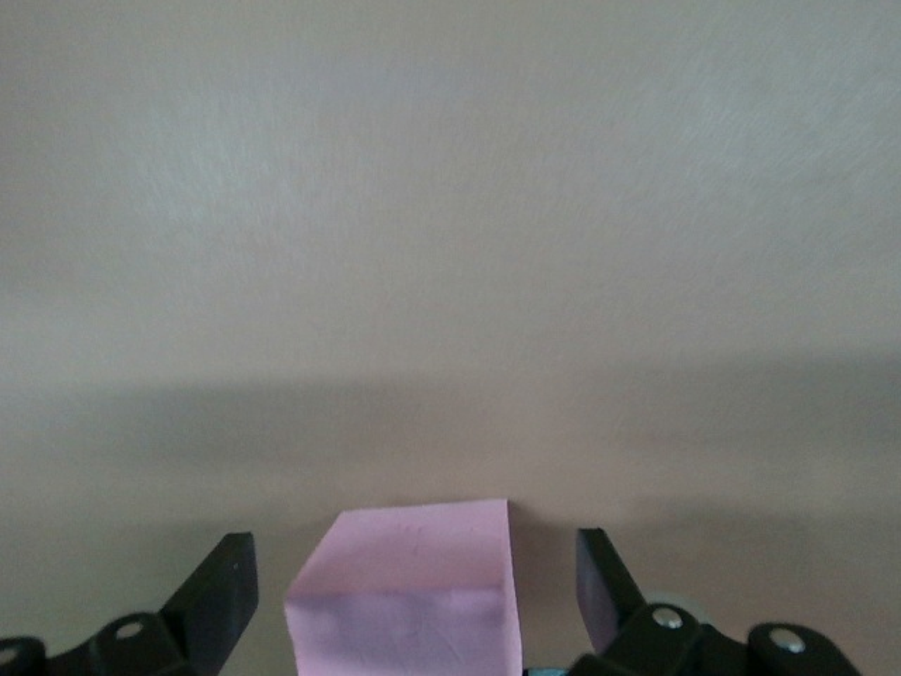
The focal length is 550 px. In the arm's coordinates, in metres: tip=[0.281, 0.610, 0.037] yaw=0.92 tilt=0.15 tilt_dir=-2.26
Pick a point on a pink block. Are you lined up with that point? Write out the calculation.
Pink block: at (404, 590)
Where the gripper would land: (442, 484)
Offset right in the picture ≈ 0.000 m
Offset up in the picture ≈ -0.006 m
Picture right, in the arm's axes = (cos(yaw), sin(yaw)) = (cos(0.92), sin(0.92)) = (0.606, 0.796)
Picture up, in the arm's axes = (-sin(yaw), cos(yaw)) = (-0.796, 0.606)
Move = offset right × picture right + offset up × picture up = 0.000 × (0.606, 0.796) + (-0.006) × (-0.796, 0.606) = (0.005, -0.004) m
Target = tip + move = (0.281, 0.610) + (0.005, -0.004) = (0.286, 0.606) m
Length of the move = √(0.005² + (-0.004)²) = 0.006 m
Lined up (within 0.02 m)? 0.006 < 0.02, so yes
